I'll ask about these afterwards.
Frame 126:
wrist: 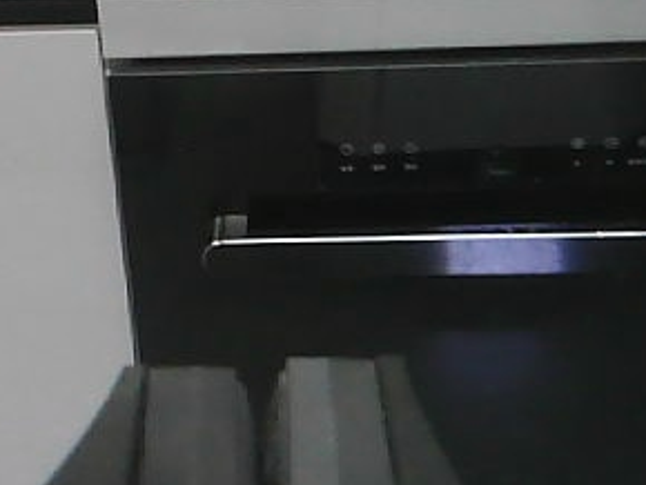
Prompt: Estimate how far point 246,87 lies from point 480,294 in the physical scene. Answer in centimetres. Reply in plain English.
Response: The distance separating point 480,294 and point 246,87 is roughly 25.9 centimeters.

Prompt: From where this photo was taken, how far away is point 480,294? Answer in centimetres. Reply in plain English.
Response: The camera sees point 480,294 at a depth of 91.3 centimeters.

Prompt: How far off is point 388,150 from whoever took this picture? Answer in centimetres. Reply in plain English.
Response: Point 388,150 lies at roughly 85.7 centimeters from the camera.

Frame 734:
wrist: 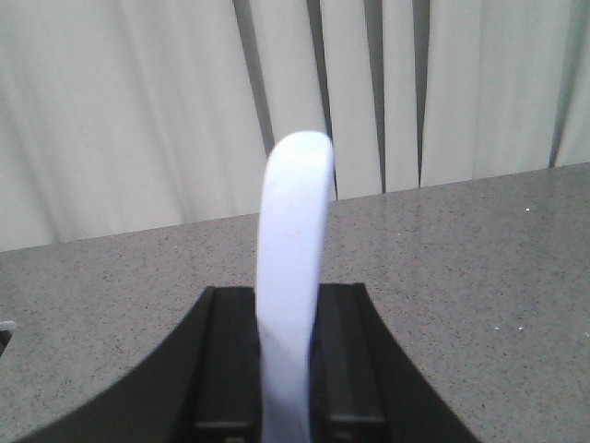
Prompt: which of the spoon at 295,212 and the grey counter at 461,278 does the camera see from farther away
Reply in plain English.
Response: Measured from the camera, the farther of the spoon at 295,212 and the grey counter at 461,278 is the grey counter.

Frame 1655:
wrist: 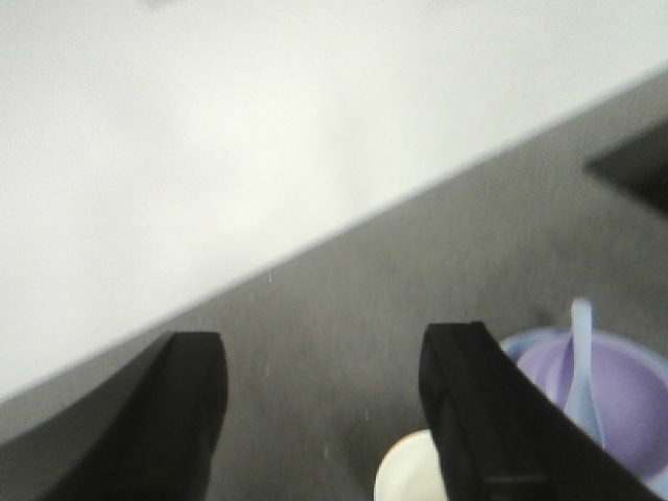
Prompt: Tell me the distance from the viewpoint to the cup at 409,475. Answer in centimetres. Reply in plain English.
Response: The camera is separated from the cup at 409,475 by 39.9 centimeters.

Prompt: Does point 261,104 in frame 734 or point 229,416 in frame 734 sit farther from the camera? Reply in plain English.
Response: In terms of distance to the camera, between point 261,104 in frame 734 and point 229,416 in frame 734 the larger belongs to point 261,104 in frame 734.

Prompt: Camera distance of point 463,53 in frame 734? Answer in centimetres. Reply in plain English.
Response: Point 463,53 in frame 734 sits 66.9 centimeters from the camera.

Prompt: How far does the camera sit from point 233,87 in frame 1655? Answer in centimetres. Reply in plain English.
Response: Looking through the camera, point 233,87 in frame 1655 is about 56.6 centimeters away.

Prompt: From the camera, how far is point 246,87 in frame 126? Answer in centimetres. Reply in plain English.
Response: Point 246,87 in frame 126 appears at a camera distance of 83.0 centimeters.

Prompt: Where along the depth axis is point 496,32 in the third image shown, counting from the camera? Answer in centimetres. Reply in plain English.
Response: The estimated depth of point 496,32 in the third image shown from the camera is 68.9 centimeters.

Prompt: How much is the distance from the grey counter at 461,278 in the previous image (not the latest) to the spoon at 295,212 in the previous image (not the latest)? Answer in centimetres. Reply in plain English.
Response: Going straight from the grey counter at 461,278 in the previous image (not the latest) to the spoon at 295,212 in the previous image (not the latest) covers 54.5 centimeters.

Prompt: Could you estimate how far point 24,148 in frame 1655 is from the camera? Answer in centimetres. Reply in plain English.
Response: The range from the camera to point 24,148 in frame 1655 is 50.6 centimeters.

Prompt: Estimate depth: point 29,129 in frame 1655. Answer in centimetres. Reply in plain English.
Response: Measured from the camera, point 29,129 in frame 1655 is 49.8 centimeters away.

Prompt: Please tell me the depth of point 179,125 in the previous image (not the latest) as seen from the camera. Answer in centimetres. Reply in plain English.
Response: From where the picture was taken, point 179,125 in the previous image (not the latest) is about 72.3 centimeters away.

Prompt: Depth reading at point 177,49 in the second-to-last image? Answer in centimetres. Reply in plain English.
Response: From the lens, point 177,49 in the second-to-last image is about 66.3 centimeters away.

